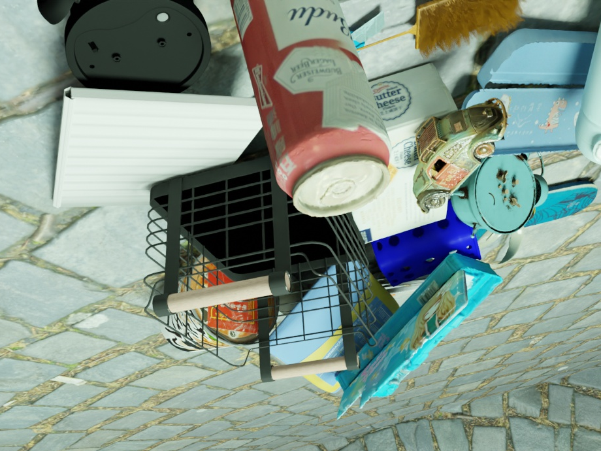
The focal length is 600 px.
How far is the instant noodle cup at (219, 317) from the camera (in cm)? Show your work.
Opposite edges: (185, 274), (272, 328)
Actual size ≈ 12.6 cm
Size in pixels = √((272 − 185)² + (328 − 274)²) = 102 px
Depth = focal length × actual size / size in pixels = 600 × 12.6 / 102 = 74.1 cm
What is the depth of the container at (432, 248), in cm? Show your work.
Opposite edges: (382, 273), (471, 227)
Actual size ≈ 12.2 cm
Size in pixels = √((471 − 382)² + (273 − 227)²) = 100 px
Depth = focal length × actual size / size in pixels = 600 × 12.2 / 100 = 73.2 cm
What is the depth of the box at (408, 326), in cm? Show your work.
Opposite edges: (485, 262), (337, 416)
Actual size ≈ 25.1 cm
Size in pixels = √((485 − 337)² + (416 − 262)²) = 214 px
Depth = focal length × actual size / size in pixels = 600 × 25.1 / 214 = 70.4 cm
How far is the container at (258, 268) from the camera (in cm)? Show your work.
Opposite edges: (151, 309), (372, 309)
Actual size ≈ 20.9 cm
Size in pixels = 372 − 151 = 221 px
Depth = focal length × actual size / size in pixels = 600 × 20.9 / 221 = 56.7 cm
